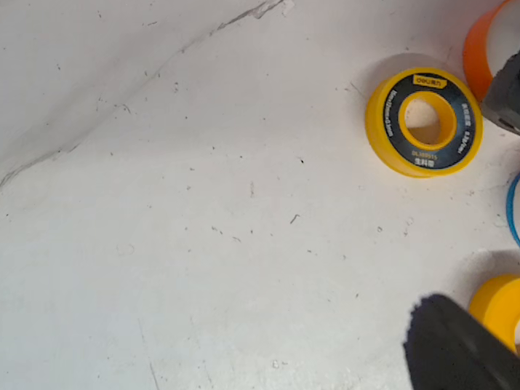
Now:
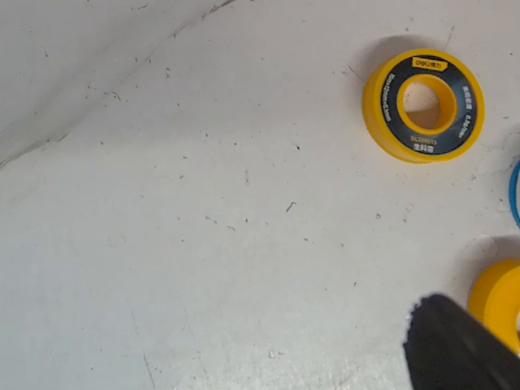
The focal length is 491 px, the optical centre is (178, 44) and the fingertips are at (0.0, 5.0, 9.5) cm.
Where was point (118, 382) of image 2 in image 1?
out of view
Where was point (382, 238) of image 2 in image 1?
[383, 250]
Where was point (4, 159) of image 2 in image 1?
[16, 168]
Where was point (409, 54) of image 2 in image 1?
[410, 72]
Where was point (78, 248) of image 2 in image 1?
[86, 257]
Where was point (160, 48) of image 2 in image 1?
[169, 63]
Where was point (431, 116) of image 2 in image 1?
[431, 132]
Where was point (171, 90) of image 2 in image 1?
[179, 104]
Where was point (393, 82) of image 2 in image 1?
[395, 99]
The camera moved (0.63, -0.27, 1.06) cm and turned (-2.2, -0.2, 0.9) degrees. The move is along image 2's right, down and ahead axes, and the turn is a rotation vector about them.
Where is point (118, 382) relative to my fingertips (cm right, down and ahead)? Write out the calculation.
Same point in image 1: out of view, so can't triangulate
Depth by eye ≈ 25.2 cm
Right of the camera ≈ -3.1 cm
Down from the camera ≈ 16.3 cm
Offset = (right, down, depth) - fingertips = (-3.1, 16.3, 25.2) - (0.0, 5.0, 9.5) = (-3.1, 11.3, 15.7) cm
Would closing now pinch that exact spot? no
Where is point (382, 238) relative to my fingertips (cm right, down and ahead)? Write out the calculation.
Same point in image 1: (383, 250)
Lens distortion: small
Corrected for the turn = (383, 250) rotated by (2.2, 0.2, -0.9) degrees = (385, 225)
Parallax in y = 225 - 238 = -13 px
Pixels from centre = 225 - 44 = 181 px
Depth = (focal length × move down - pixels from centre × move ahead) / parallax = (491 × (-0.27) - 181 × 1.06) / (-13) = (-132.57 - 191.86) / (-13) = -324.43 / (-13) = 25.0 cm
Right of the camera ≈ 10.4 cm
Down from the camera ≈ 9.3 cm
Offset = (right, down, depth) - fingertips = (10.4, 9.3, 25.0) - (0.0, 5.0, 9.5) = (10.4, 4.3, 15.5) cm
Would closing now pinch that exact spot? no
